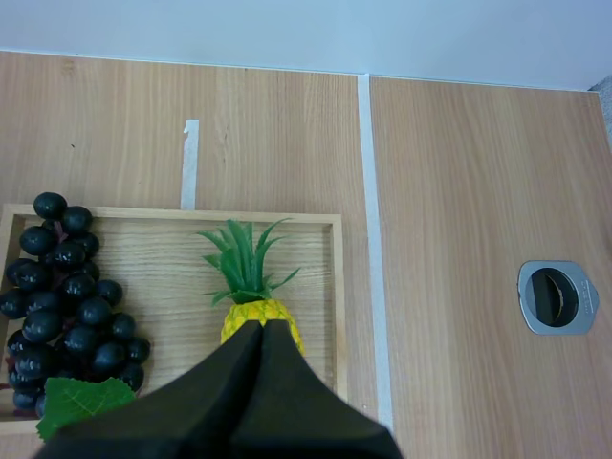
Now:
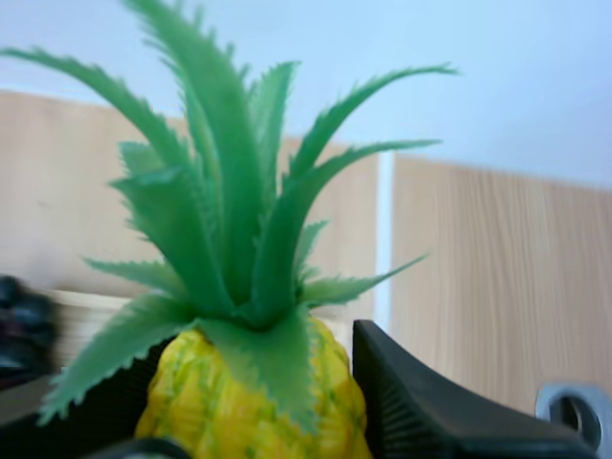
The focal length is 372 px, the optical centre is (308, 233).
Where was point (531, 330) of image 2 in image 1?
[508, 218]
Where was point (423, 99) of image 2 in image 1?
[384, 13]
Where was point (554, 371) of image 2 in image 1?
[532, 251]
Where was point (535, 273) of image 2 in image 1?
[508, 169]
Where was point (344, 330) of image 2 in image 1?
[340, 225]
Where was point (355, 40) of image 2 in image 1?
out of view
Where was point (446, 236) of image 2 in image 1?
[423, 143]
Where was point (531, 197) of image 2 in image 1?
[499, 105]
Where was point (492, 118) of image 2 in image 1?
[448, 24]
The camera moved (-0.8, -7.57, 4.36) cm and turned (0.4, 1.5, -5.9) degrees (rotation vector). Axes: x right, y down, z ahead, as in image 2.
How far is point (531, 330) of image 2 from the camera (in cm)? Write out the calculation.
In image 1: (508, 218)
Lens distortion: small
With the camera's turn undone = (508, 218) rotated by (-0.4, -1.5, 5.9) degrees = (496, 241)
Disparity in y = 241 - 330 = -89 px
Pixels from centre = 241 - 233 = 8 px
Depth = (focal length * move down - pixels from centre * move ahead) / disparity = (372 * (-7.57) - 8 * 4.36) / (-89) = (-2816.04 - 34.88) / (-89) = -2850.92 / (-89) = 32.0 cm
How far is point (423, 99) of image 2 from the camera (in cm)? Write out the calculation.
In image 1: (384, 13)
Lens distortion: small
With the camera's turn undone = (384, 13) rotated by (-0.4, -1.5, 5.9) degrees = (395, 26)
Disparity in y = 26 - 99 = -73 px
Pixels from centre = 26 - 233 = -207 px
Depth = (focal length * move down - pixels from centre * move ahead) / disparity = (372 * (-7.57) - (-207) * 4.36) / (-73) = (-2816.04 - (-902.52)) / (-73) = -1913.52 / (-73) = 26.2 cm
